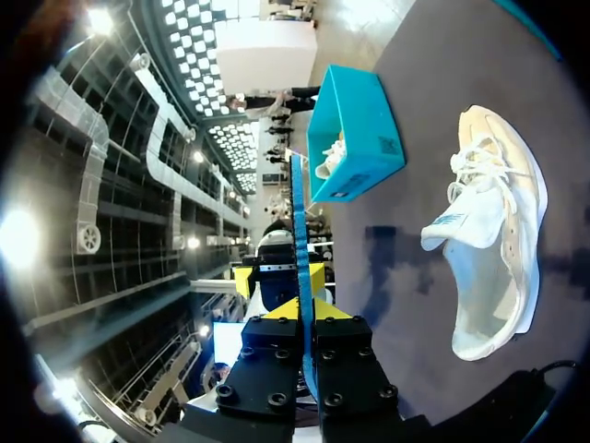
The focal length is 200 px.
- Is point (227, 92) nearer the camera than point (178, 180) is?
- Yes.
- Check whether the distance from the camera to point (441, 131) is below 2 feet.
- Yes.
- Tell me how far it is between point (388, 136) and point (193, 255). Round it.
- 25 feet.
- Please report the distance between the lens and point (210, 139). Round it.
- 22 feet.
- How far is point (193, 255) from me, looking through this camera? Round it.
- 21 feet.
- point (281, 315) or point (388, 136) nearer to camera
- Point (281, 315).
